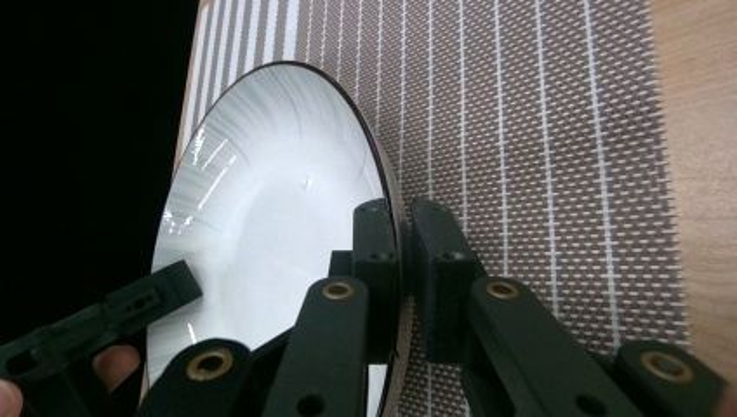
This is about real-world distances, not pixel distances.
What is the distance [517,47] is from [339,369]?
10.7 cm

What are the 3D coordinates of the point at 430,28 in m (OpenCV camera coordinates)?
(0.023, -0.067, 0.141)

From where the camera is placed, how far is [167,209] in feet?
0.692

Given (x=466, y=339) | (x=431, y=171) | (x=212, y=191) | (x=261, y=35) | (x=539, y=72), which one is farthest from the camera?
(x=261, y=35)

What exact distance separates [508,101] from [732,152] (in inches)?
2.09

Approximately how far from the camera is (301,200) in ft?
0.558

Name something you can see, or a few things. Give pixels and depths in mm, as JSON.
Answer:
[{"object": "plate", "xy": [270, 209], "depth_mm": 186}]

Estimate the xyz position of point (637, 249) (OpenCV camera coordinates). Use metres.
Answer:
(0.062, 0.009, 0.086)

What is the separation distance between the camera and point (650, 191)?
0.086 meters

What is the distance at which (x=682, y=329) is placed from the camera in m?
0.078

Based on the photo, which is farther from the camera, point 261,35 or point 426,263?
point 261,35

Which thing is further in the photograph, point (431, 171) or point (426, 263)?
point (431, 171)

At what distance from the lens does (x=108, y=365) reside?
0.187m

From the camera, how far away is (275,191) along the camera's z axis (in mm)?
184

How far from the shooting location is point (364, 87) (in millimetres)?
161

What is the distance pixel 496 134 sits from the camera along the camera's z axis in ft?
0.378

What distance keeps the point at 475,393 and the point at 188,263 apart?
0.185 metres
